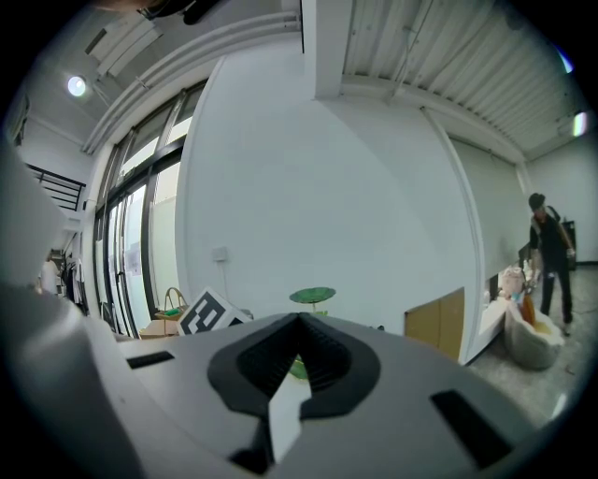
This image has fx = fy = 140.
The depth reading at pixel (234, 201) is 81.6 centimetres.
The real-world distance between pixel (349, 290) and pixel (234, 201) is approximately 86.7 centimetres.
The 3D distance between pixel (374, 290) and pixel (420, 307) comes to 37.1 centimetres.
